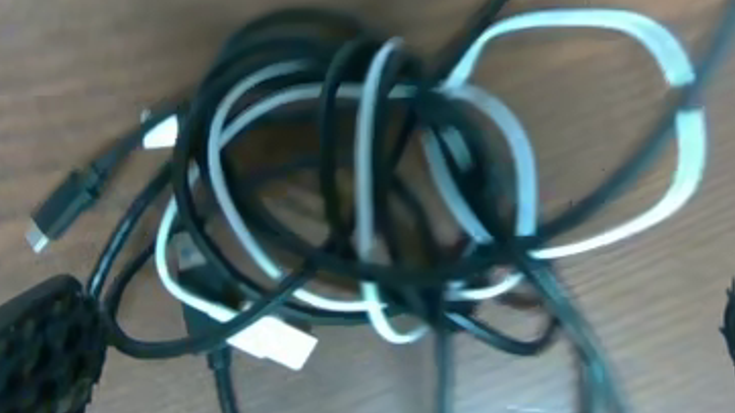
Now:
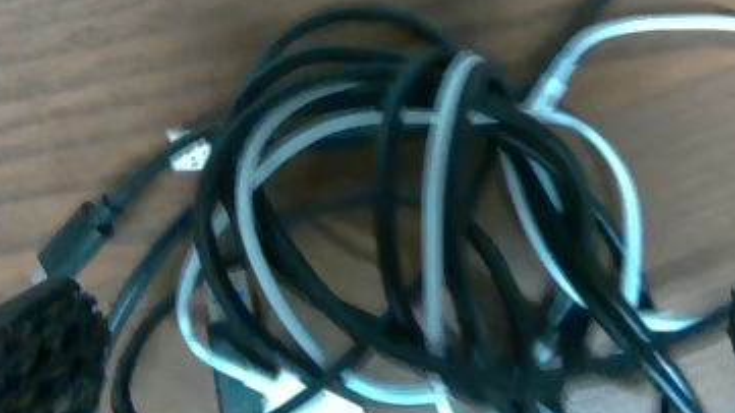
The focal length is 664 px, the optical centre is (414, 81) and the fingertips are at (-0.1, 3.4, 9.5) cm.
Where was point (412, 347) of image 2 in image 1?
[346, 260]
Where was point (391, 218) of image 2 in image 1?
[332, 175]
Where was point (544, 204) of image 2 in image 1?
[454, 162]
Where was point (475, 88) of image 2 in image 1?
[395, 68]
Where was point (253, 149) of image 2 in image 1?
[220, 115]
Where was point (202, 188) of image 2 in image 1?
[179, 148]
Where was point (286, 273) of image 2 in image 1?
[247, 214]
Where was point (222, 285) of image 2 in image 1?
[196, 227]
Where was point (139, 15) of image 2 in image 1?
[110, 18]
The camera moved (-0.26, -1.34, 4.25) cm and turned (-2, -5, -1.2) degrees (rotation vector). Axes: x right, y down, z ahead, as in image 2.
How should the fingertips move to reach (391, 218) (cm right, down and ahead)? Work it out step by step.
Match in image 1: (332, 175)
Lens distortion: small
With the camera's turn undone = (332, 175) rotated by (2, 5, 1.2) degrees = (389, 150)
Parallax in y = 150 − 218 = -68 px
Pixels from centre = 150 − 81 = 69 px
Depth = (focal length × move down − pixels from centre × move ahead) / parallax = (664 × (-1.34) − 69 × 4.25) / (-68) = (-889.76 − 293.25) / (-68) = -1183.01 / (-68) = 17.4 cm
Right of the camera = (x − centre x) × depth / focal length = (391 − 414) × 17.4 / 664 = -0.6 cm
Down from the camera = (y − centre y) × depth / focal length = (218 − 81) × 17.4 / 664 = 3.6 cm
From the fingertips = (right, down, depth) − fingertips = (-0.6, 3.6, 17.4) − (-0.1, 3.4, 9.5) = (-0.5, 0.2, 7.9) cm
Between the fingers? no
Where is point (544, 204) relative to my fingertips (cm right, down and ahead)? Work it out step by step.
Match in image 1: (454, 162)
Lens distortion: small
With the camera's turn undone = (454, 162) rotated by (2, 5, 1.2) degrees = (511, 141)
Parallax in y = 141 − 204 = -63 px
Pixels from centre = 141 − 81 = 60 px
Depth = (focal length × move down − pixels from centre × move ahead) / parallax = (664 × (-1.34) − 60 × 4.25) / (-63) = (-889.76 − 255) / (-63) = -1144.76 / (-63) = 18.2 cm
Right of the camera = (x − centre x) × depth / focal length = (544 − 414) × 18.2 / 664 = 3.6 cm
Down from the camera = (y − centre y) × depth / focal length = (204 − 81) × 18.2 / 664 = 3.4 cm
From the fingertips = (right, down, depth) − fingertips = (3.6, 3.4, 18.2) − (-0.1, 3.4, 9.5) = (3.7, 0.0, 8.7) cm
Between the fingers? no
